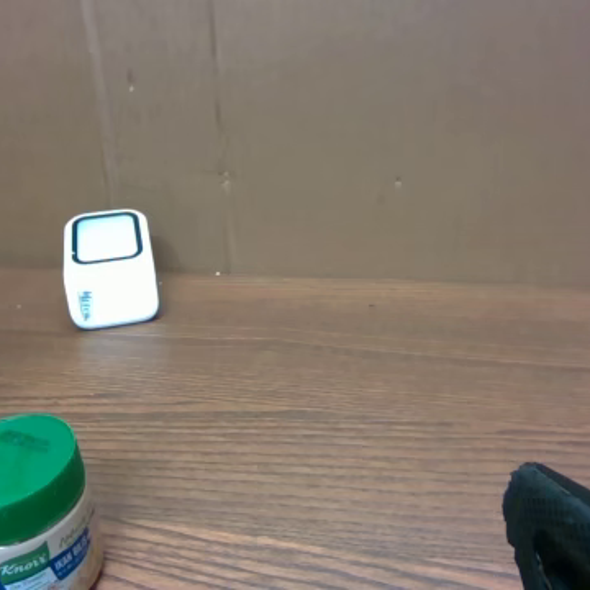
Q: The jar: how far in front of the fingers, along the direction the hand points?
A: approximately 9.9 cm
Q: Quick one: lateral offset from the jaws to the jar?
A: left: 10.1 cm
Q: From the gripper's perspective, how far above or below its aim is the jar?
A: down: 13.5 cm
